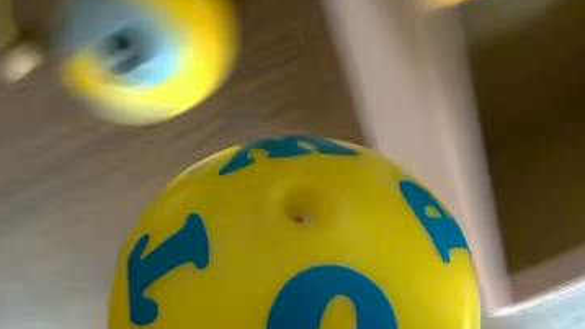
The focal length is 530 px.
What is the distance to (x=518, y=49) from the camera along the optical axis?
24.5 centimetres

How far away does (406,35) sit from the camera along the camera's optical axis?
14.7 cm

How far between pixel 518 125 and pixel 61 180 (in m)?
0.215

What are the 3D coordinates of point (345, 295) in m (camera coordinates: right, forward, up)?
(0.006, 0.064, -0.016)

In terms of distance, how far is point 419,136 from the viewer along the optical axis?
0.546ft

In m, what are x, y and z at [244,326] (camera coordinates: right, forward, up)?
(-0.005, 0.061, -0.018)

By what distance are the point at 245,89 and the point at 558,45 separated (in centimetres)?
14.9

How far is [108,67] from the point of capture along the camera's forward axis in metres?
0.164

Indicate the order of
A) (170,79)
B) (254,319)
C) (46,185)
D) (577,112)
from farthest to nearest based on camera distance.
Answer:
(577,112) → (46,185) → (170,79) → (254,319)

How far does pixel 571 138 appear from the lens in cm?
25.3

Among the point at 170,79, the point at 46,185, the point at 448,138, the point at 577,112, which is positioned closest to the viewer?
the point at 448,138

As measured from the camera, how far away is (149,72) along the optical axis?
16.6cm

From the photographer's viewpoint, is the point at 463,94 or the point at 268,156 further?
the point at 463,94

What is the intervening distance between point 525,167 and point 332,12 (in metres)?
0.112

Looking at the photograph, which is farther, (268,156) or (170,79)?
(170,79)

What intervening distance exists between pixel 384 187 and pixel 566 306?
0.299 metres

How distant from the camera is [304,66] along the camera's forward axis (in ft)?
0.763

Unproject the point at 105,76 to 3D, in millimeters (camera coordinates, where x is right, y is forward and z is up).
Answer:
(-59, 166, 28)

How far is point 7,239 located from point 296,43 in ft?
0.509

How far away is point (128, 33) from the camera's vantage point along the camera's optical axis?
161mm

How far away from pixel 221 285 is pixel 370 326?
0.018 m

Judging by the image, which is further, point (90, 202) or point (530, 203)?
point (90, 202)

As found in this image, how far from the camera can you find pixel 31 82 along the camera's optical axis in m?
0.214
